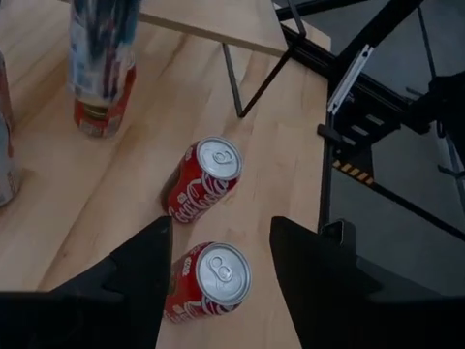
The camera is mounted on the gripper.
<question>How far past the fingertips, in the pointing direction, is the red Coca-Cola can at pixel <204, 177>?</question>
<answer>21 centimeters along the approach axis.</answer>
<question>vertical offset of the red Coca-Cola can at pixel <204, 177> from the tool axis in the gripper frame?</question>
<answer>Move 6 centimeters down.</answer>
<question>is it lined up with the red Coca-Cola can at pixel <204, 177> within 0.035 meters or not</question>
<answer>no</answer>
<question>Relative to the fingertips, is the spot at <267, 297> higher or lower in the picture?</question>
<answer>The spot at <267, 297> is lower in the picture.</answer>
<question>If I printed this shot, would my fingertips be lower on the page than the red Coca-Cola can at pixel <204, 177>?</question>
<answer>Yes.</answer>
